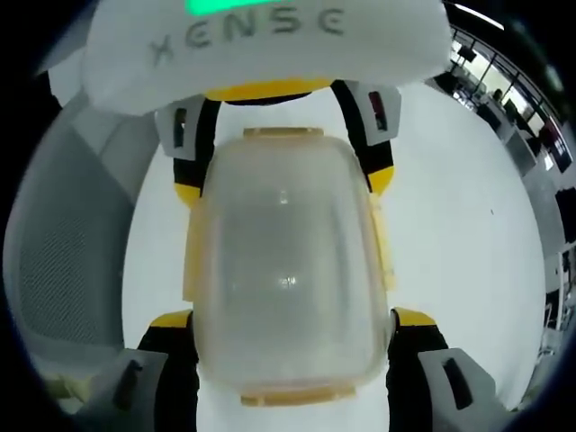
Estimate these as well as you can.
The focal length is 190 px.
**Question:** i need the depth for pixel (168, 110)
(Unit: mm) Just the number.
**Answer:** 69

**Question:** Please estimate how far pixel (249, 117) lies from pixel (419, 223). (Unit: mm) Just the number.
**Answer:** 279

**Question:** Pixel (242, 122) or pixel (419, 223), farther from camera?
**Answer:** pixel (242, 122)

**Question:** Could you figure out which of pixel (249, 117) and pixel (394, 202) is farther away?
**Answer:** pixel (249, 117)

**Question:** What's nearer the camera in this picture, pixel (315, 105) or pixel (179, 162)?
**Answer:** pixel (179, 162)

